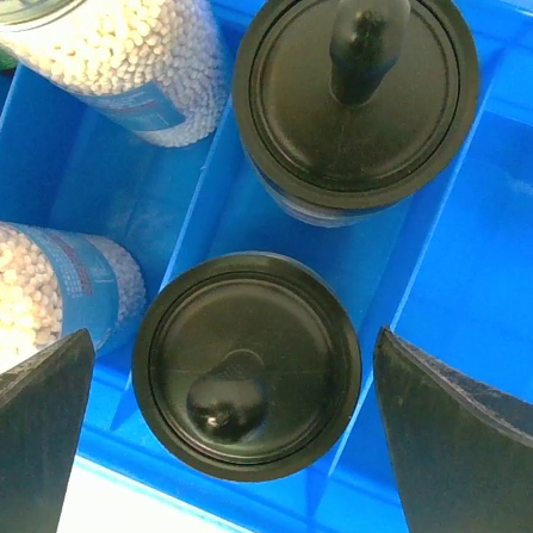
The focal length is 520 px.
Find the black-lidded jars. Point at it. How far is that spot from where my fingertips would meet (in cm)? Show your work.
Where the fingertips would meet: at (231, 344), depth ≈ 14.9 cm
Black-lidded jars: at (355, 101), depth ≈ 12.3 cm
Forward = object depth − fingertip depth = 12.3 − 14.9 = -2.6 cm
Right of the fingertips ≈ 3.0 cm
Down from the fingertips ≈ -6.1 cm
Total distance = √(forward² + right² + down²) = √((-2.6)² + 3.0² + (-6.1)²) = 7.3 cm
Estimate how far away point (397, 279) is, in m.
0.201
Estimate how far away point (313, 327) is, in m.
0.134
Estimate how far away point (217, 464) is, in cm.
13.8
